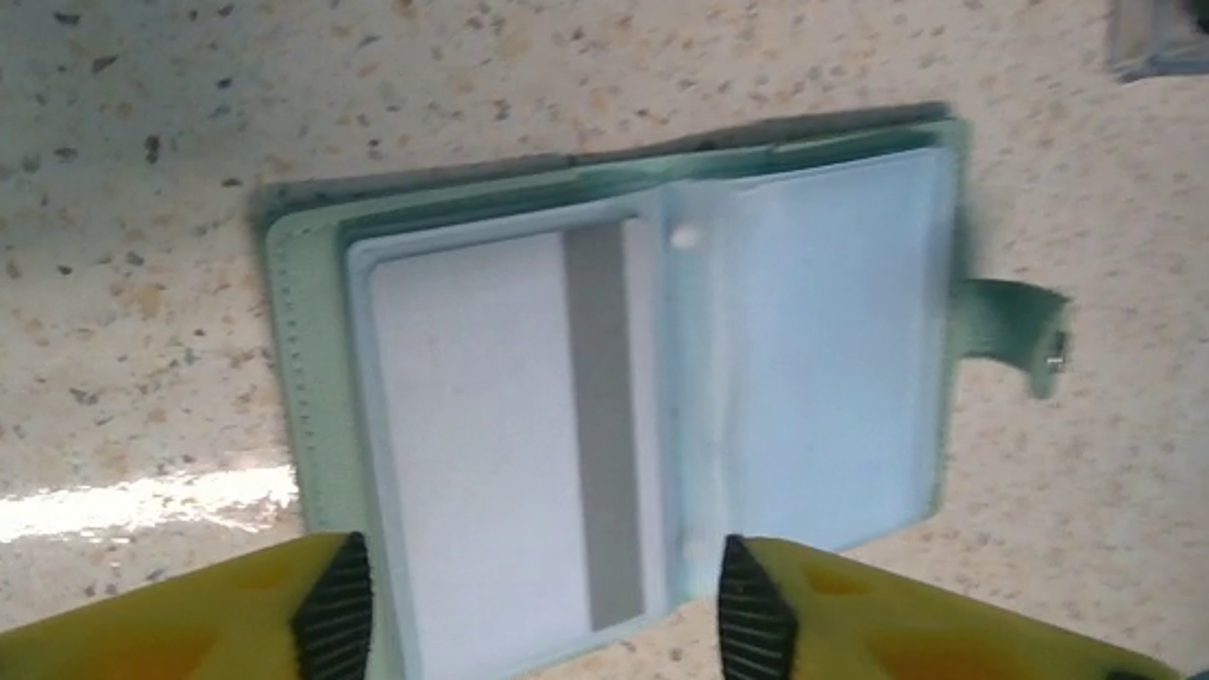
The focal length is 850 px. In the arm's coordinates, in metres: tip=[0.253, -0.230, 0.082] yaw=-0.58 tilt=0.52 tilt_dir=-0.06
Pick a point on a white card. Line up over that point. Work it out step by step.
White card: at (469, 421)
Spot straight below the gripper: (390, 393)
Offset right in the image ≈ 0.015 m
Offset up in the image ≈ -0.008 m
Image right, in the arm's axes = (cos(yaw), sin(yaw)) = (cos(-0.58), sin(-0.58)) = (0.836, -0.548)
Image up, in the arm's axes = (-sin(yaw), cos(yaw)) = (0.548, 0.836)
Move = offset right · image right + offset up · image up = 0.015 · (0.836, -0.548) + (-0.008) · (0.548, 0.836) = (0.008, -0.015) m
Target = tip + move = (0.253, -0.230) + (0.008, -0.015) = (0.261, -0.245) m
Length of the move = √(0.008² + (-0.015)²) = 0.017 m
Lined up already (within 0.02 m)? 0.017 < 0.02, so yes
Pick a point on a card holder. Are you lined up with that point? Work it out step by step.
Card holder: at (817, 334)
Spot straight below the gripper: (390, 393)
Offset right in the image ≈ 0.094 m
Offset up in the image ≈ -0.001 m
Image right, in the arm's axes = (cos(yaw), sin(yaw)) = (cos(-0.58), sin(-0.58)) = (0.836, -0.548)
Image up, in the arm's axes = (-sin(yaw), cos(yaw)) = (0.548, 0.836)
Move = offset right · image right + offset up · image up = 0.094 · (0.836, -0.548) + (-0.001) · (0.548, 0.836) = (0.078, -0.052) m
Target = tip + move = (0.253, -0.230) + (0.078, -0.052) = (0.331, -0.282) m
Length of the move = √(0.078² + (-0.052)²) = 0.094 m
Lined up (within 0.02 m)? 0.094 ≥ 0.02, so no
